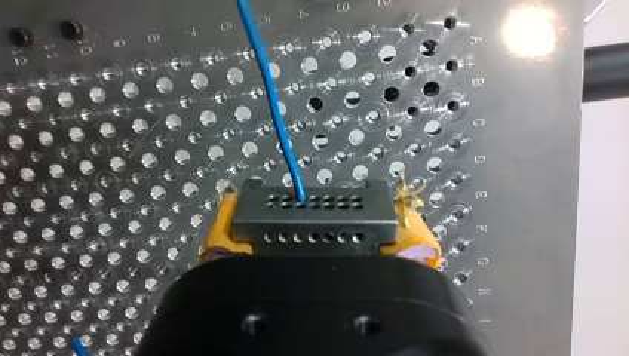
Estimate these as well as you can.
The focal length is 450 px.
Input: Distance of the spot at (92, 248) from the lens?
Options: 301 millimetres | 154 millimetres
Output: 301 millimetres
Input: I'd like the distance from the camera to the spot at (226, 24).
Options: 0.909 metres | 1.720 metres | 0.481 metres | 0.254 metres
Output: 0.254 metres
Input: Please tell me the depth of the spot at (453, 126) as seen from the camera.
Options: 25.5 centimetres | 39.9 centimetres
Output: 25.5 centimetres
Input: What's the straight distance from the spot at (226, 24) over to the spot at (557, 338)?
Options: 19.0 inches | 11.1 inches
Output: 11.1 inches
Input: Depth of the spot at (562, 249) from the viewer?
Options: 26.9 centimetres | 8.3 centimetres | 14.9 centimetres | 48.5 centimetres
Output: 26.9 centimetres
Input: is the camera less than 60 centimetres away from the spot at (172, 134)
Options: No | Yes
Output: Yes
